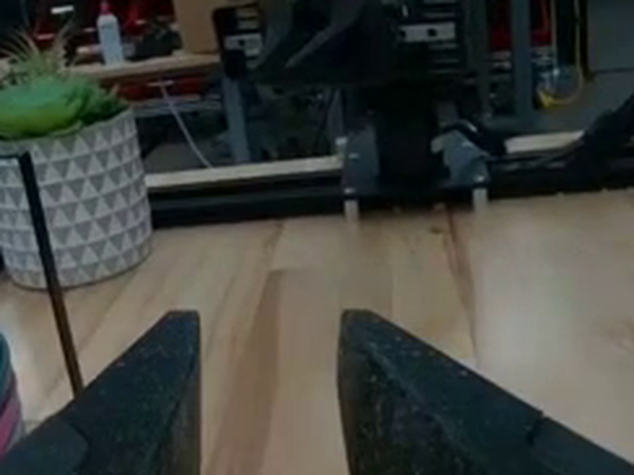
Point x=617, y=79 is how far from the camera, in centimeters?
Roughly 398.2 centimeters.
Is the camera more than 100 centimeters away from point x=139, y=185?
No
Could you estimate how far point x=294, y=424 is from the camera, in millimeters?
It's roughly 461 millimeters from the lens.
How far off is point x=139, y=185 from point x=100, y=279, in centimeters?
Roughly 8.7 centimeters.
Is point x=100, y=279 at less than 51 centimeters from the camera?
No
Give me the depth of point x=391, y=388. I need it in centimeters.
Depth: 8.5 centimeters.
